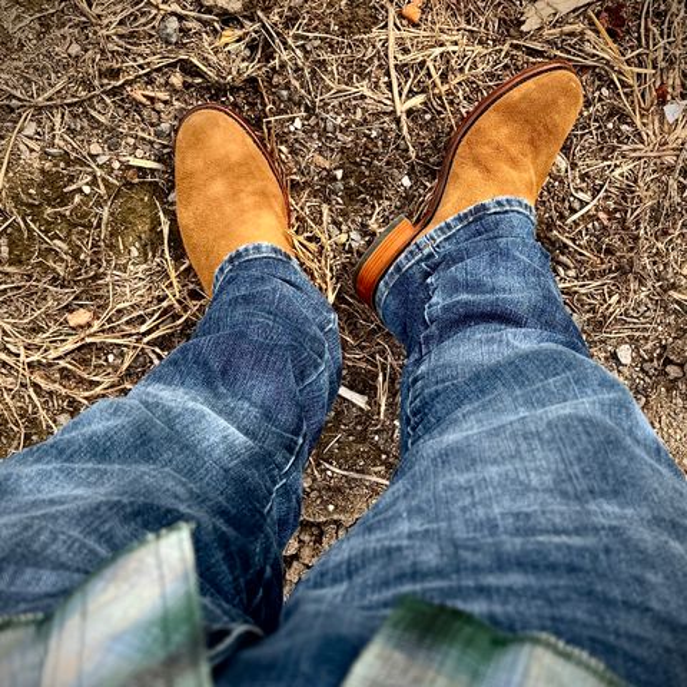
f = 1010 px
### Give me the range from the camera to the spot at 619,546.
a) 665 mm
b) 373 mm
a)

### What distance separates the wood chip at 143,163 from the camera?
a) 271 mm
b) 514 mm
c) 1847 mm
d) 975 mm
d)

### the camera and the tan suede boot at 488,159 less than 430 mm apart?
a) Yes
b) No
b)

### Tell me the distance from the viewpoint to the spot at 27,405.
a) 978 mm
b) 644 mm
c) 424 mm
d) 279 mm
a)

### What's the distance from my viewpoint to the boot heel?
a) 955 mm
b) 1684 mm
a)

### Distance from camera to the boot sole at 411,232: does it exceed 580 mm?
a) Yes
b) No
a)

